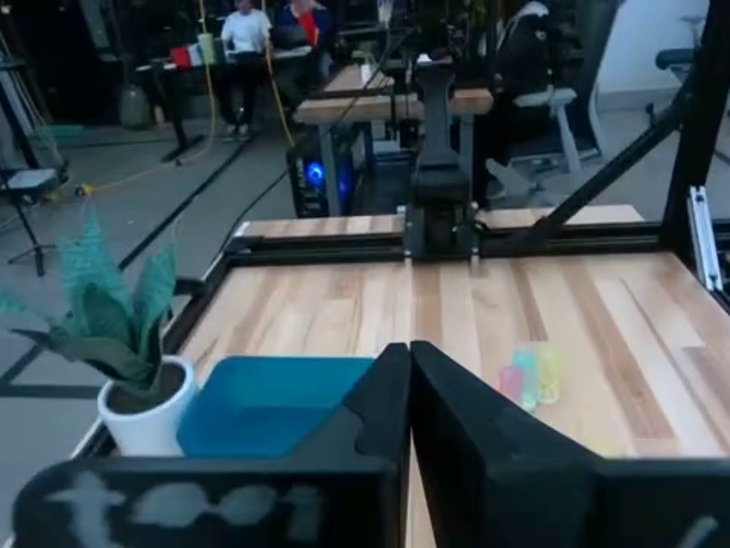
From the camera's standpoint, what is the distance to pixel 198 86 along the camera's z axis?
4516 millimetres

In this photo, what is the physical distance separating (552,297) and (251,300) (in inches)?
17.53

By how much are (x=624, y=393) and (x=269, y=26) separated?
4.25m

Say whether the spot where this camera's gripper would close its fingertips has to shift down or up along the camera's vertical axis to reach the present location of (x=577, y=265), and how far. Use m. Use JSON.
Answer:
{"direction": "up", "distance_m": 0.033}

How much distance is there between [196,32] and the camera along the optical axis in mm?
4176

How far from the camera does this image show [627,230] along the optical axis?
801mm

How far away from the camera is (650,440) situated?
0.47m

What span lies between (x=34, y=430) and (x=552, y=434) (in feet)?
6.95

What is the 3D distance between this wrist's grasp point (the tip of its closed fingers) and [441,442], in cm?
3.3

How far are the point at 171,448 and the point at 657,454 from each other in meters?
0.47

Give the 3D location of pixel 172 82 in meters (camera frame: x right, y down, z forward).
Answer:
(-1.691, -1.677, 4.334)

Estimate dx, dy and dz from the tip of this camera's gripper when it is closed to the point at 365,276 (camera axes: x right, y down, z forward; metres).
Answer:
(-0.010, -0.016, 0.684)

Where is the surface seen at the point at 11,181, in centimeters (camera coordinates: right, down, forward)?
(-275.4, -71.6, 382.3)

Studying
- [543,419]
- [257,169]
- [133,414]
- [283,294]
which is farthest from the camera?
[257,169]

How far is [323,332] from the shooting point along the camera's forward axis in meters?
0.67

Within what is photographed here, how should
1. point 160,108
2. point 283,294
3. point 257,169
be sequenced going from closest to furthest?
1. point 283,294
2. point 257,169
3. point 160,108

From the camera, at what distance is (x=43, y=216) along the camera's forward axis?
3578 millimetres

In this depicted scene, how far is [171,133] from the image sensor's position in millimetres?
5216

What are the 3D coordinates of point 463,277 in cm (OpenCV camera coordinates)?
(15.1, 0.6, 76.1)

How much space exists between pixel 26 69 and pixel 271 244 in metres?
4.16

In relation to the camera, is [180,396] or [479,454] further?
[180,396]

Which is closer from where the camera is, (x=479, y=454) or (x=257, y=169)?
(x=479, y=454)

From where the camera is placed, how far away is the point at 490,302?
69.6 centimetres

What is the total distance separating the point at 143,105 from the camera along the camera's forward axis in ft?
16.14

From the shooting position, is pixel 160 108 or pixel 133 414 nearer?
pixel 133 414

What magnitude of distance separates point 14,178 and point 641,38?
16.618 ft

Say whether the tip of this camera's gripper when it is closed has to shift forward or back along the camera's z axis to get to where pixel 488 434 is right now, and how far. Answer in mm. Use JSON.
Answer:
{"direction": "back", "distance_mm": 45}
